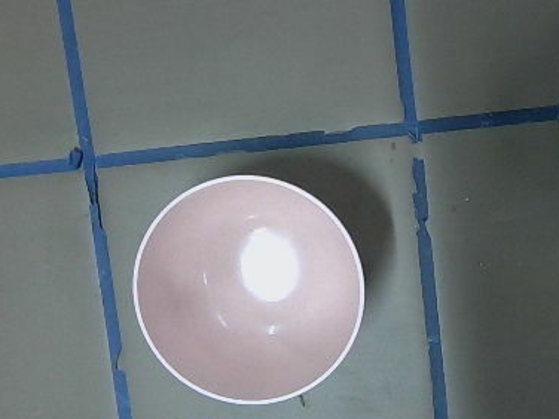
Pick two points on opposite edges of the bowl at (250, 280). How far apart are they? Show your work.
Actual span ~ 14.8 cm
Opposite edges: (248, 176), (248, 403)
Apparent span = 403 - 176 = 227 px
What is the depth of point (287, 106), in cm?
49.3
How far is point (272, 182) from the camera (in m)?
0.43
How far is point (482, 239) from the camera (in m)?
0.49
